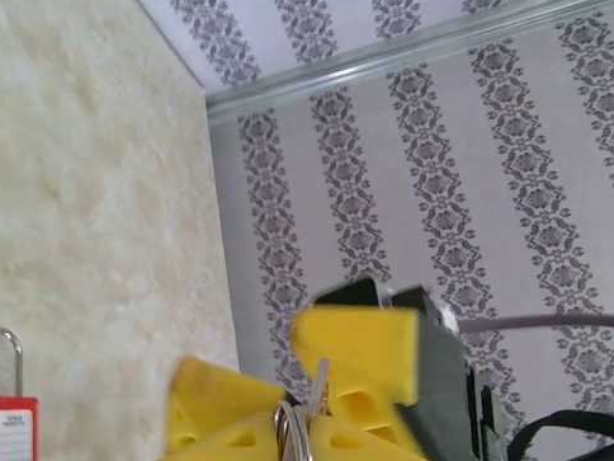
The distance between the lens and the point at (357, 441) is 3.1 in.
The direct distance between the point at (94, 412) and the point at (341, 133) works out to 23.8 in.
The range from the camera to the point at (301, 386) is 29.2 in.
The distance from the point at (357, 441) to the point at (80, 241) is 15.2 in.
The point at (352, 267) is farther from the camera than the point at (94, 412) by 16.0 in.
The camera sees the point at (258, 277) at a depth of 31.7 in.
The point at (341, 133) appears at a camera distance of 33.4 in.
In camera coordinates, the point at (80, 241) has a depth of 16.2 in.
